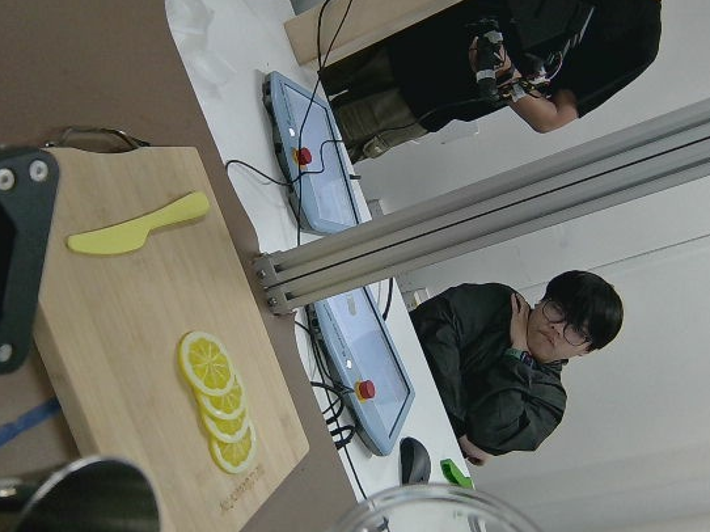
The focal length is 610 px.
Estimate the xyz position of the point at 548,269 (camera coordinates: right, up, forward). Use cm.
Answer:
(79.4, -1.3, 246.5)

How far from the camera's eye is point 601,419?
2520 millimetres

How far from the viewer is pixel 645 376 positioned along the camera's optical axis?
2428mm

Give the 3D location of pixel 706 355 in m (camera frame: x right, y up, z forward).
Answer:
(1.380, -0.352, 2.335)

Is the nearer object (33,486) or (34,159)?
(33,486)

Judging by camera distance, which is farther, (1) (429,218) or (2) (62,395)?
(1) (429,218)

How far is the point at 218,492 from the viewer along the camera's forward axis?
488 mm

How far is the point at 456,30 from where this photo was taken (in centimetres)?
143.5

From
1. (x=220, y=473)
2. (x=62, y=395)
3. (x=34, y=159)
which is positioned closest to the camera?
(x=34, y=159)

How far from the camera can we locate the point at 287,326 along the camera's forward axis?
0.674 m

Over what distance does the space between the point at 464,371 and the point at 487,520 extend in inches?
49.02

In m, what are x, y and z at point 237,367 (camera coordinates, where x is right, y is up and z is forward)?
(-0.107, -0.093, 0.558)

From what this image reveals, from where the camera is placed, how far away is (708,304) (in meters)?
2.289

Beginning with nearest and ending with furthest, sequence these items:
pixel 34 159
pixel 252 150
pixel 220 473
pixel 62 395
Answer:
pixel 34 159 → pixel 62 395 → pixel 220 473 → pixel 252 150

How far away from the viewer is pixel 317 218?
1030 mm

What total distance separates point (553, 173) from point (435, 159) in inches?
79.33

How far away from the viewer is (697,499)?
2193mm

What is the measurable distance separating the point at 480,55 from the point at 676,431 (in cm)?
196.7

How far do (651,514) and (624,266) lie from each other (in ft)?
3.093

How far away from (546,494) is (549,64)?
1.979 meters

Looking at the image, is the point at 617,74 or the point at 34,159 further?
the point at 617,74

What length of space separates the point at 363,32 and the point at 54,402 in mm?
992

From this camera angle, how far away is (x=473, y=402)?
145.4 centimetres
